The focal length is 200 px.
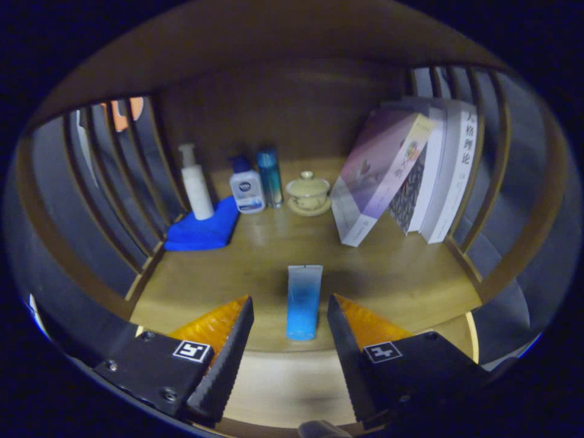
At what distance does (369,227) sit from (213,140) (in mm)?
343

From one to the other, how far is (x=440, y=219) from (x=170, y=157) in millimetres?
535

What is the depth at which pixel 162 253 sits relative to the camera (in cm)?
31.6

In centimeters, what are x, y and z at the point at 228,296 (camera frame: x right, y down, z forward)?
(-8.7, 12.0, 23.6)

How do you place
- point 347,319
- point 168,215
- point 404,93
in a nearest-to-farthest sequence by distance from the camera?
point 347,319
point 404,93
point 168,215

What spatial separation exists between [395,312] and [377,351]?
0.165 meters

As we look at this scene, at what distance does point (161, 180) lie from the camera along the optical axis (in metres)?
0.342

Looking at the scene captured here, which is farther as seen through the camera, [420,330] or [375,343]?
[420,330]

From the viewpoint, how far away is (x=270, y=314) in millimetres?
209

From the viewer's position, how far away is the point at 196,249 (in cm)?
32.4

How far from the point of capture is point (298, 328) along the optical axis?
0.553ft

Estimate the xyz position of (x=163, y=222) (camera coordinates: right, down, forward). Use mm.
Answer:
(-264, 8, 339)

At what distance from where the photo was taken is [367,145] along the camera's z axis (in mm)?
287

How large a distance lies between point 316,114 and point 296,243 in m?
0.271

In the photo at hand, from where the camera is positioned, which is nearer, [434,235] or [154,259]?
[434,235]

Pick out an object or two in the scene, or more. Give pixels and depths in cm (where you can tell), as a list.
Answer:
- white pump bottle (196, 182): 35.3 cm
- teal can (270, 175): 37.2 cm
- small white-and-blue bottle (246, 187): 36.8 cm
- lidded tea bowl (308, 193): 34.1 cm
- light-blue squeeze tube (303, 301)
- wooden countertop (399, 286): 21.5 cm

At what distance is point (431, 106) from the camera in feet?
0.525

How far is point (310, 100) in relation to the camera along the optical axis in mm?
295
